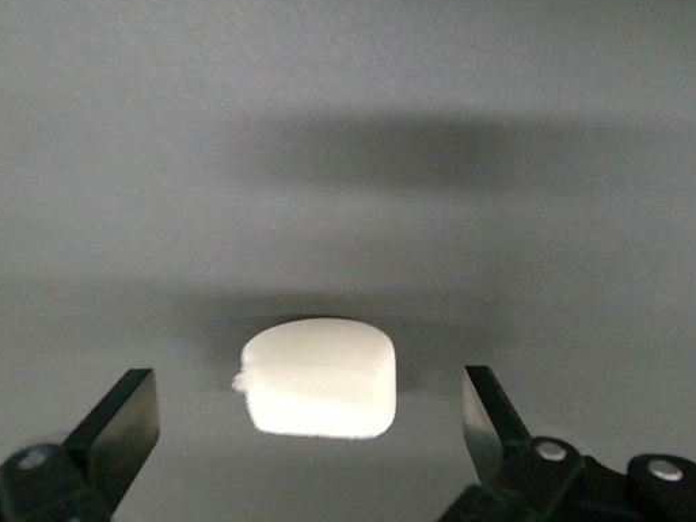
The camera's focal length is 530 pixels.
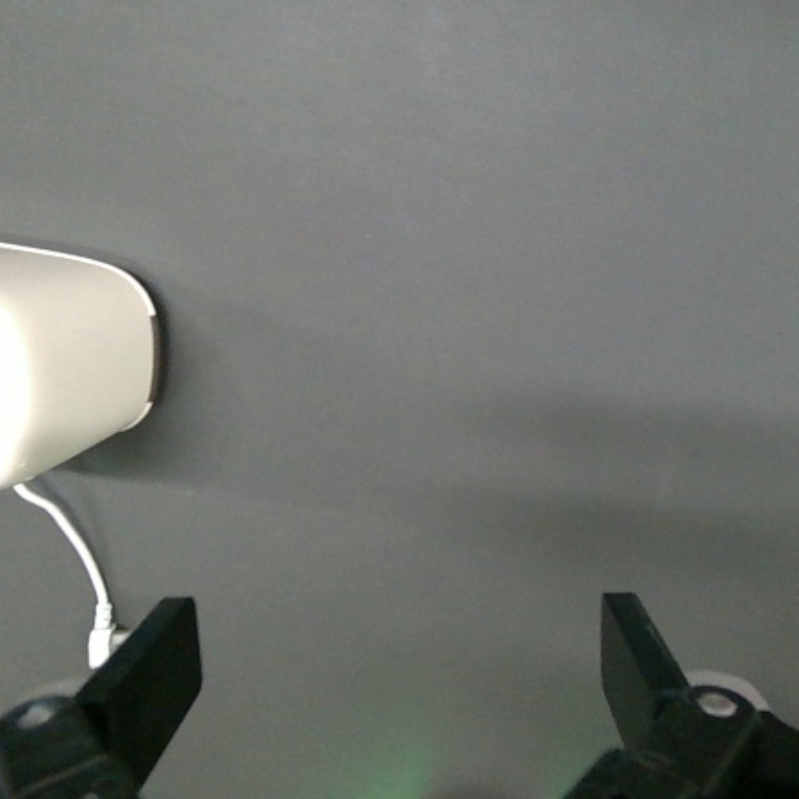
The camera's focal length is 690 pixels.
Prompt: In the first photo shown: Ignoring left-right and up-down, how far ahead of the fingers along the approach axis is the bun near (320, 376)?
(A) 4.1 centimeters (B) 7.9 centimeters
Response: A

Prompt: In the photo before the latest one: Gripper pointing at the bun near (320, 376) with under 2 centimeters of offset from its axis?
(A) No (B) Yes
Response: B

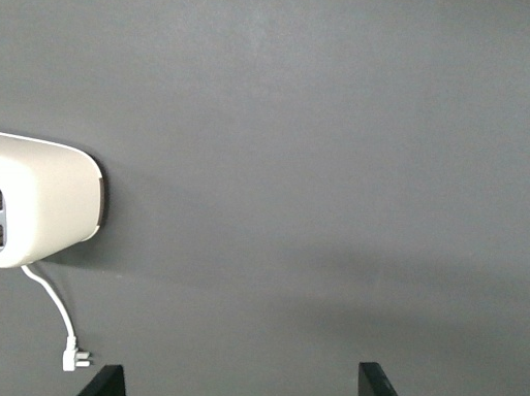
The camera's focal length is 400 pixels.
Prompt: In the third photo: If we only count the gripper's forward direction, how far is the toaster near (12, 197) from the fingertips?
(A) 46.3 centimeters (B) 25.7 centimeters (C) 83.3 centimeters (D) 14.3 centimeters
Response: B

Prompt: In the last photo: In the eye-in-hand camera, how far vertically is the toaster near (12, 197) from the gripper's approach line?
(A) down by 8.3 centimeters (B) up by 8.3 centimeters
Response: B

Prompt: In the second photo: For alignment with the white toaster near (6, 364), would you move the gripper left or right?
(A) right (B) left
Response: B

